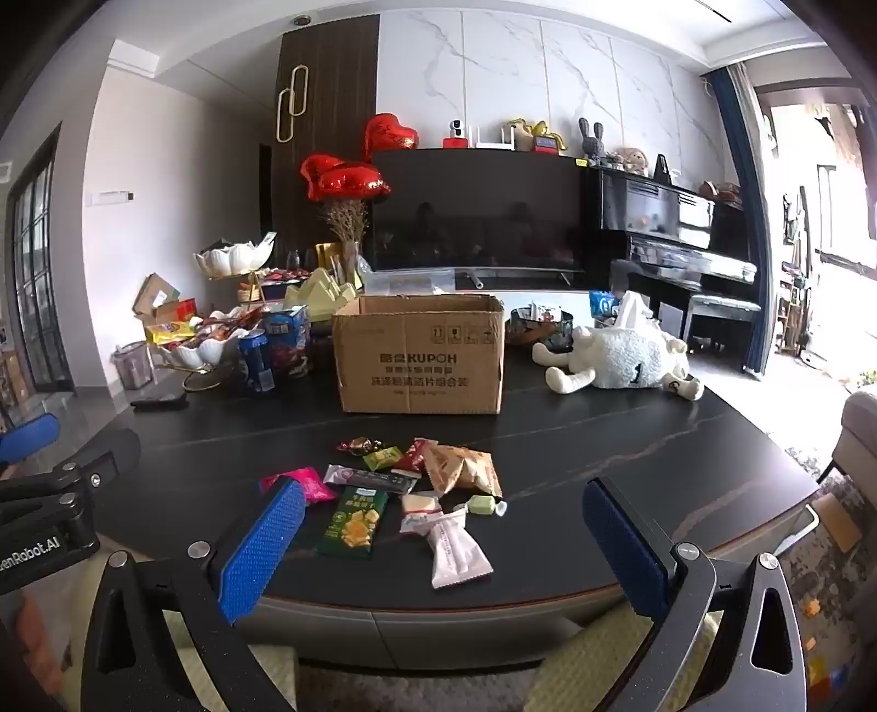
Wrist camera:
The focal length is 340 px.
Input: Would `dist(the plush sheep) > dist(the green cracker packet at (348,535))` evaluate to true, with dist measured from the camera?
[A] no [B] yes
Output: B
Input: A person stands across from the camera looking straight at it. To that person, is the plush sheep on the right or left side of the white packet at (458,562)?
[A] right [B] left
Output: B
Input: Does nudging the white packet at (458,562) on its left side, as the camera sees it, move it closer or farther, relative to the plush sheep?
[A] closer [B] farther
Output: A
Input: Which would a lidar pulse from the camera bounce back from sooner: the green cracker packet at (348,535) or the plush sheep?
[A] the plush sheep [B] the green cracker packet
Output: B
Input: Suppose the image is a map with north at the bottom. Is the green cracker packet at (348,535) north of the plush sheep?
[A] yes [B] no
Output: A
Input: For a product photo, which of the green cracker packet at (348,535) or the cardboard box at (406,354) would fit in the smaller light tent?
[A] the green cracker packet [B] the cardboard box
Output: A
